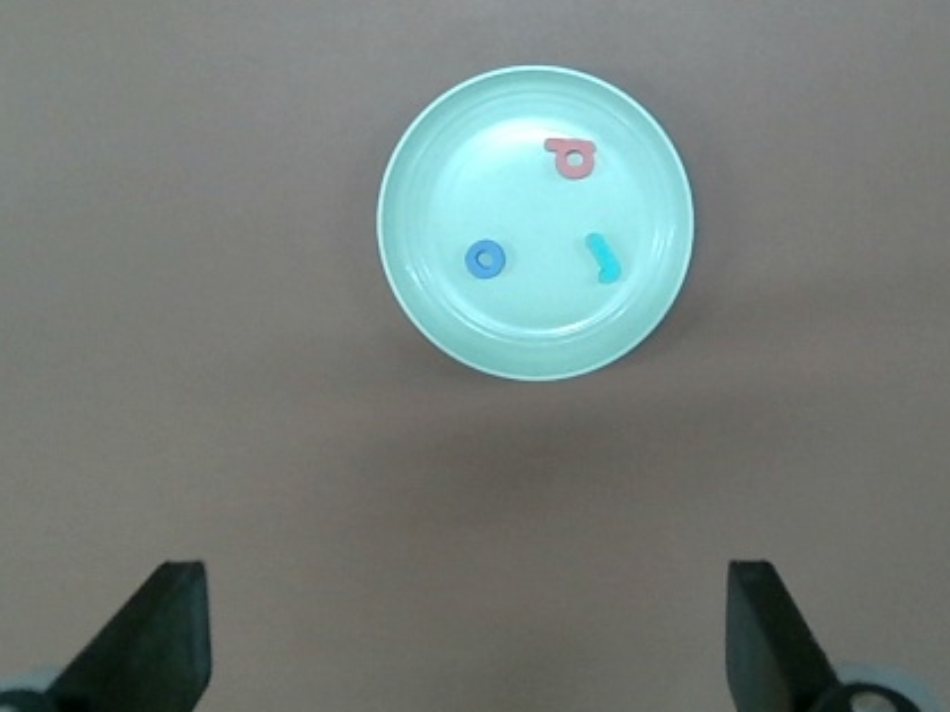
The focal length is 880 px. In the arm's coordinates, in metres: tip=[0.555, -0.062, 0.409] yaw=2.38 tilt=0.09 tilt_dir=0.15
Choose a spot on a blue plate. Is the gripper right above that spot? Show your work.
Blue plate: pixel (536, 216)
Going straight down, the gripper lands at: (543, 245)
Error right in the picture ~ -0.005 m
Error up in the picture ~ 0.019 m
Picture right, in the arm's axes = (cos(yaw), sin(yaw)) = (cos(2.38), sin(2.38)) = (-0.724, 0.690)
Picture up, in the arm's axes = (-sin(yaw), cos(yaw)) = (-0.690, -0.724)
Move = error right * picture right + error up * picture up = -0.005 * (-0.724, 0.690) + 0.019 * (-0.690, -0.724) = (-0.009, -0.017) m
Goal = tip + move = (0.555, -0.062) + (-0.009, -0.017) = (0.546, -0.079) m
Length of the move = sqrt((-0.009)**2 + (-0.017)**2) = 0.019 m
Lined up (within 0.02 m)? 0.019 < 0.02, so yes
